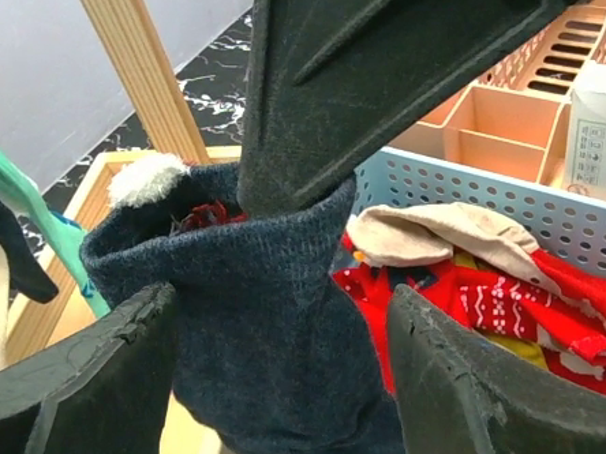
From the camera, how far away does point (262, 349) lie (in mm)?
150

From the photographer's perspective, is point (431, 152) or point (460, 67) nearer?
point (460, 67)

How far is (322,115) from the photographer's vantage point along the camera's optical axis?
0.13 m

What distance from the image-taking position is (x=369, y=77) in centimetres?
12.8

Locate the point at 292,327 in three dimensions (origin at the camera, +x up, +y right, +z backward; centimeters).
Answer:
(-2.4, -0.2, -14.3)

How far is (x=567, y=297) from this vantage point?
0.42 m

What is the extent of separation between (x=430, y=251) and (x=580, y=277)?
108 millimetres

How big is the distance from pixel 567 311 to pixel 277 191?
34.7 cm

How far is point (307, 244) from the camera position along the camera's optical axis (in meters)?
0.13

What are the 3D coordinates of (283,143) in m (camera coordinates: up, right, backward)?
(0.019, -0.005, -0.135)

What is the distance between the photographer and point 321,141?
0.438 feet

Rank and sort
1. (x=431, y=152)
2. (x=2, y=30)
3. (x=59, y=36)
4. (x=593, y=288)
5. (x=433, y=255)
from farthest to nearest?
1. (x=59, y=36)
2. (x=2, y=30)
3. (x=431, y=152)
4. (x=433, y=255)
5. (x=593, y=288)

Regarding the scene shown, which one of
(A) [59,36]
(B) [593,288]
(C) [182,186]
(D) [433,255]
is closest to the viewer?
(C) [182,186]

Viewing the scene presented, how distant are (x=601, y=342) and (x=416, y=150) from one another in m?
0.23

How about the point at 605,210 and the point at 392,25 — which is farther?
the point at 605,210

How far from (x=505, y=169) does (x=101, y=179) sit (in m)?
0.41

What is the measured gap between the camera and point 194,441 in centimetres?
45.3

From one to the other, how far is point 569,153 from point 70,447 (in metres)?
0.46

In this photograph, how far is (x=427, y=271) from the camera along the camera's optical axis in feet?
1.46

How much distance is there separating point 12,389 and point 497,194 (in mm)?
434

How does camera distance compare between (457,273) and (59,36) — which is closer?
(457,273)

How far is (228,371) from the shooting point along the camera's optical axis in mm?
159

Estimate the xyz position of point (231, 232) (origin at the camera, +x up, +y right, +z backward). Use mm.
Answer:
(-1, -16, -130)
